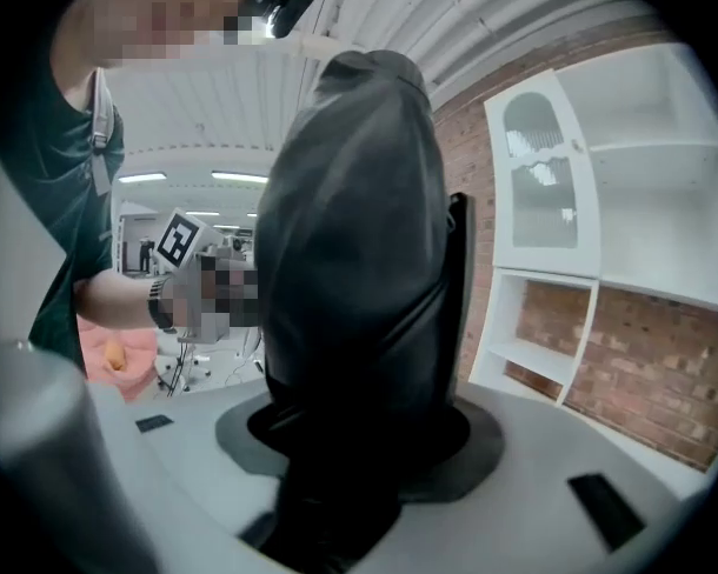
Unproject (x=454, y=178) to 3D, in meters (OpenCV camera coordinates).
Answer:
(0.601, -0.684, 0.926)

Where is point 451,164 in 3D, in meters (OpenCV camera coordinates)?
(0.603, -0.805, 0.940)

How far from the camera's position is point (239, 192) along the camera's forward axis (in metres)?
3.433

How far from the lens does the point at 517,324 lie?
55.8cm

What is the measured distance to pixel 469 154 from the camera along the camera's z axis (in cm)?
80.6

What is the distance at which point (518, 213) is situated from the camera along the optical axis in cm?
37.9

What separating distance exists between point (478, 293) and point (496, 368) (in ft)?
1.278

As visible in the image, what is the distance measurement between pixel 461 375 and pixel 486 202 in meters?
0.934

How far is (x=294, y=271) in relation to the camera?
65mm

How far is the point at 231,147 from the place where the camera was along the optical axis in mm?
1888

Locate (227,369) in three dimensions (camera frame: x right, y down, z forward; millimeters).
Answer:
(-1362, 863, 1504)

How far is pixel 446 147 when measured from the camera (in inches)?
37.84

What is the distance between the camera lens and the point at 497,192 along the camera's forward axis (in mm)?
435

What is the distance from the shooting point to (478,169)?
2.506 feet
